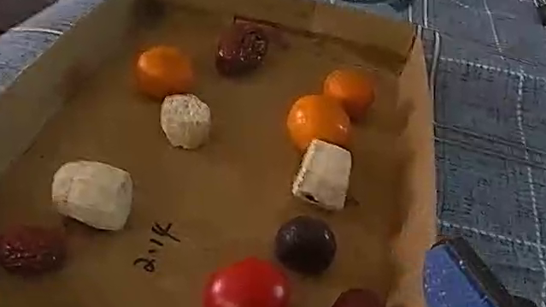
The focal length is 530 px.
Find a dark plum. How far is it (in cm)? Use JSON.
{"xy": [306, 244], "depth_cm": 21.2}
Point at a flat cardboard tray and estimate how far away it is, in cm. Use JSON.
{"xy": [417, 160], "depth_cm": 25.3}
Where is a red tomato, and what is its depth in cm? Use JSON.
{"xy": [246, 294], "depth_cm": 18.2}
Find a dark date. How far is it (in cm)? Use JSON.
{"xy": [241, 49], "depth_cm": 32.8}
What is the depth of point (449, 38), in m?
0.412
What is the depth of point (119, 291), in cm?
20.4
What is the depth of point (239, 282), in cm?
18.5
